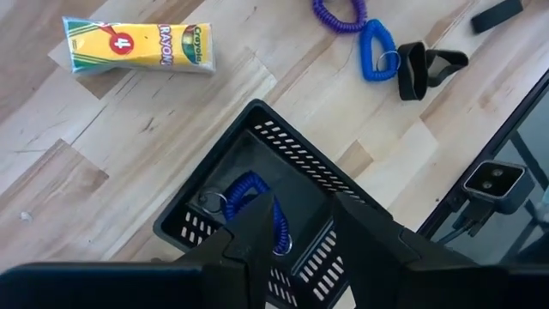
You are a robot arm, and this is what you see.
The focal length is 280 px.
[request] To get my fingers lined up with the blue coil at (374, 30), which way and how far do I move sideways (inches)? Answer in JSON. Count right as positive.
[reply] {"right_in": 3.2}
[request] What's the fingertip-to-target distance if the target is the yellow Crayola crayon packet at (172, 47) (inches)? Answer in JSON.
[reply] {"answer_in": 6.2}
[request] Seen from my wrist camera, is the blue coil at (374, 30) above or below my line, and how far (inches)? Answer in JSON. Use signs: + is up.
[reply] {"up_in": 3.1}
[request] If the hand keeps moving straight where it points, how far until the fingertips are level with the blue coil at (374, 30) (inches)? Answer in JSON.
[reply] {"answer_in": 7.5}
